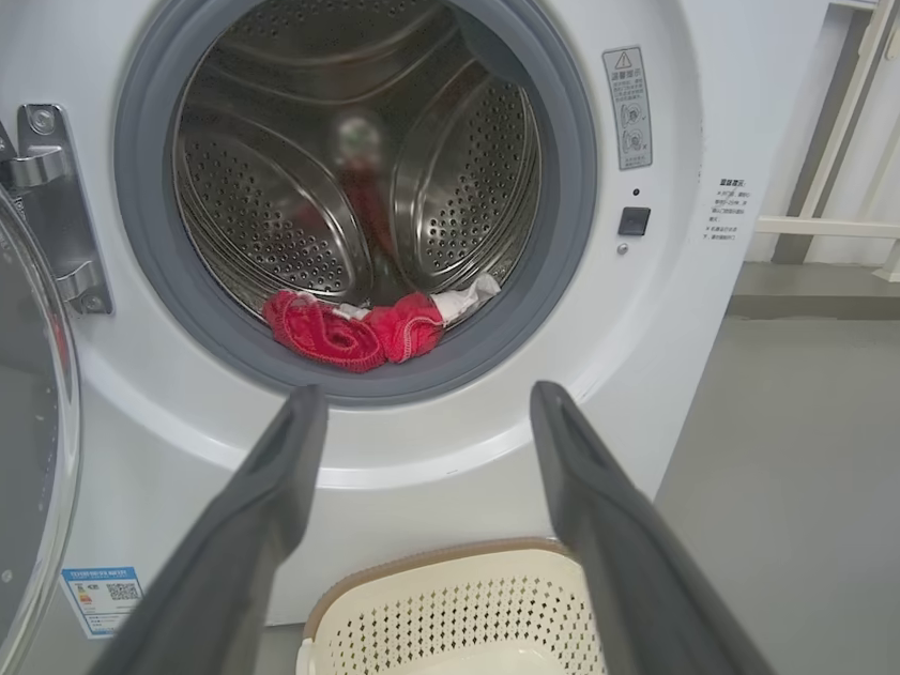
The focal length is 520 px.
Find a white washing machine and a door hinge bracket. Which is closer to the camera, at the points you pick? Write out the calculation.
White washing machine: pixel (534, 89), depth: about 35.1 cm
Door hinge bracket: pixel (39, 174), depth: about 30.4 cm
Compare the depths: 30.4 < 35.1
Answer: door hinge bracket
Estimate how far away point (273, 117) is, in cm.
66.0
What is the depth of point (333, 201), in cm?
72.2
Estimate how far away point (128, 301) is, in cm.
38.0
